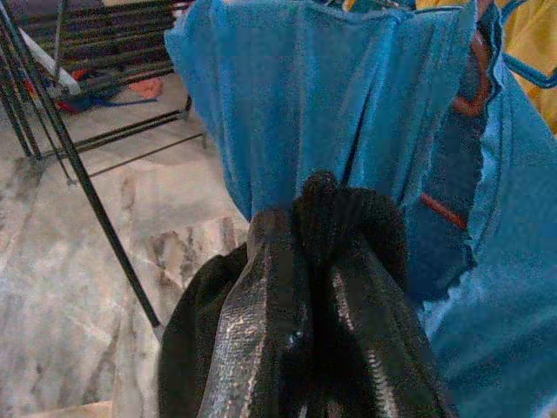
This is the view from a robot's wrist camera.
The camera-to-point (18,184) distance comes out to 1093 mm.
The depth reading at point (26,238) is 961 mm.
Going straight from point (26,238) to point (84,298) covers 277 mm.
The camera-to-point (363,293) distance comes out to 62 mm.
